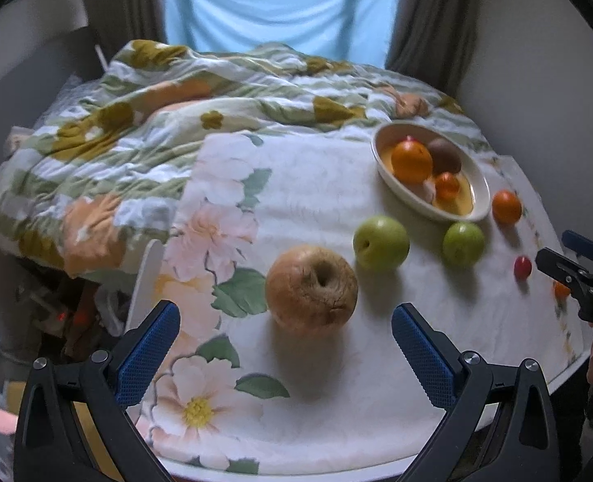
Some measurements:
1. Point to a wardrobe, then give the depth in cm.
I don't see the wardrobe anywhere in the frame.
